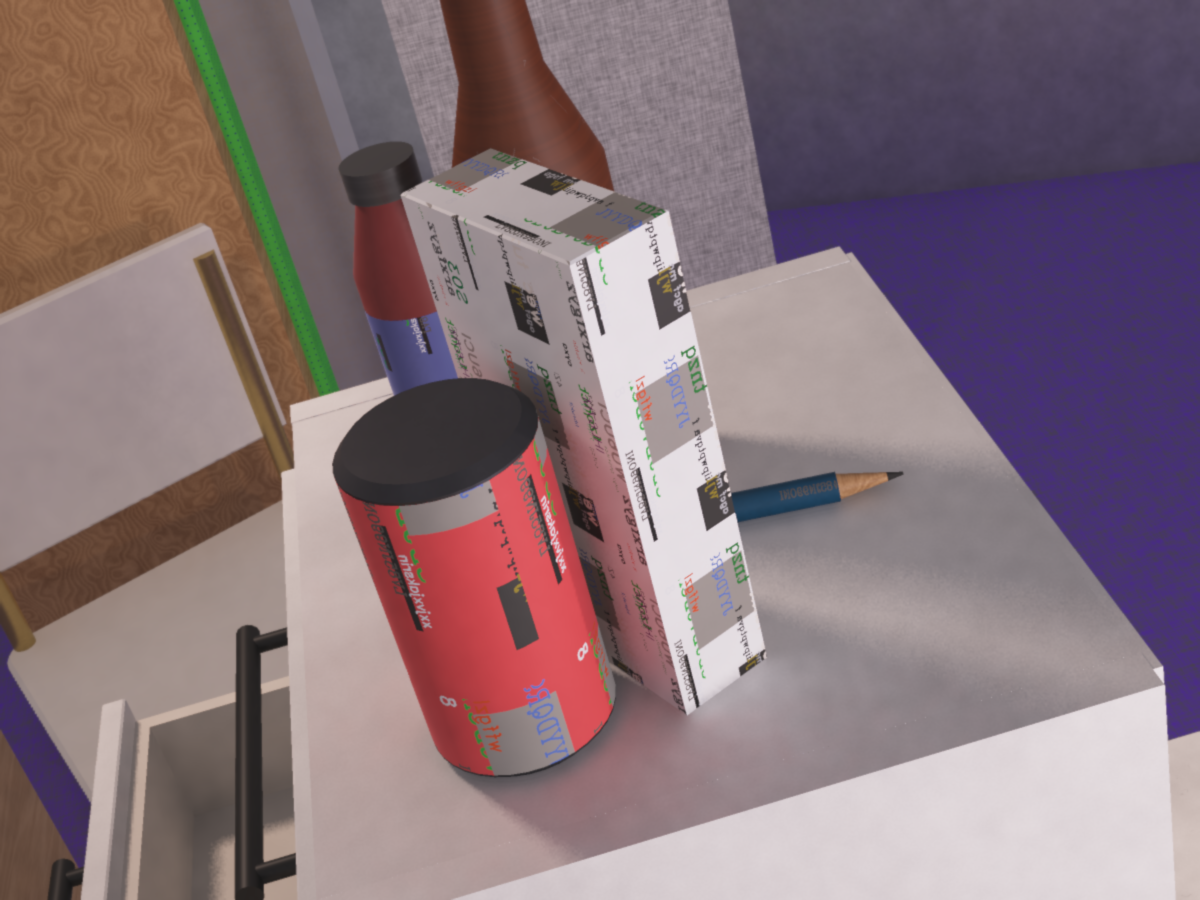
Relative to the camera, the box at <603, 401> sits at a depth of 49.9cm.
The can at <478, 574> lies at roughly 51.0cm from the camera.
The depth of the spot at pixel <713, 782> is 53.8cm.
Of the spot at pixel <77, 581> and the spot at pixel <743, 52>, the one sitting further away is the spot at pixel <743, 52>.
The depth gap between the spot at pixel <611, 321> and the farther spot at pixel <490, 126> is 11.1cm.
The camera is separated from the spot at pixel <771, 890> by 54.5cm.
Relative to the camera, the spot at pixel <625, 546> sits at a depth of 53.8cm.
